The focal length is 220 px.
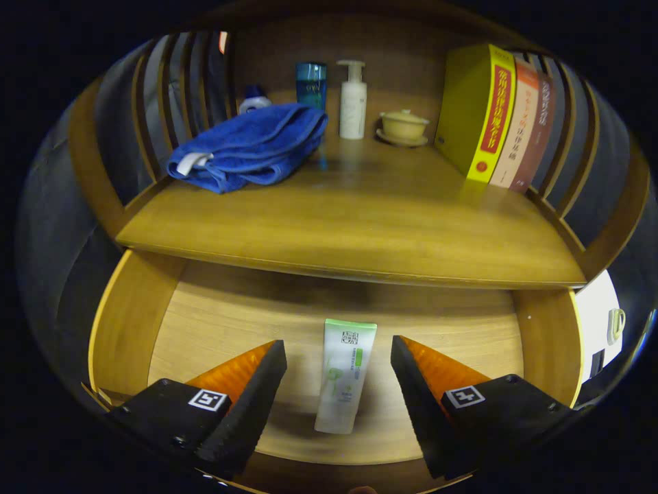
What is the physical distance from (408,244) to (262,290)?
200 mm

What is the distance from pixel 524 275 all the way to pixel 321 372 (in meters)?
0.225

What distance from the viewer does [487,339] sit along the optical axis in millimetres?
207

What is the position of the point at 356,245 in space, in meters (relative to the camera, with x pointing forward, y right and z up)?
(0.168, 0.020, 0.001)

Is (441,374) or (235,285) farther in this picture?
(235,285)

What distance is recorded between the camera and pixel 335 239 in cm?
17.4

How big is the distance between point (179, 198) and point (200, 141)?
0.088m

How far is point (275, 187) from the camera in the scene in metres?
0.232

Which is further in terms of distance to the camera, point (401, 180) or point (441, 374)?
point (401, 180)

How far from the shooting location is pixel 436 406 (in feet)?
0.192

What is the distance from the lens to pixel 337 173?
0.256 metres

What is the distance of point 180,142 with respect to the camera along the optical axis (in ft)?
0.848

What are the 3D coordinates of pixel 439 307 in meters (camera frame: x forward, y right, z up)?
(0.251, 0.139, -0.087)

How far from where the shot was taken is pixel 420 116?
1.107 ft

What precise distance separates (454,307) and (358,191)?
0.673ft

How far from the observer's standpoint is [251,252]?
0.537 feet

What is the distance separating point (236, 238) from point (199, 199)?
0.334 ft

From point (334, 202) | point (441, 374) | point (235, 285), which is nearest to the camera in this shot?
point (441, 374)

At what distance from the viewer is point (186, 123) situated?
0.836 feet

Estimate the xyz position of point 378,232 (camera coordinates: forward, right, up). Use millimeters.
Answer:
(178, 39, 14)

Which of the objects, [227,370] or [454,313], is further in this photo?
[454,313]

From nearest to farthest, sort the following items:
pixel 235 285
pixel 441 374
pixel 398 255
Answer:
1. pixel 441 374
2. pixel 398 255
3. pixel 235 285

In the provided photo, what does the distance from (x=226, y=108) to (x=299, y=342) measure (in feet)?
1.632
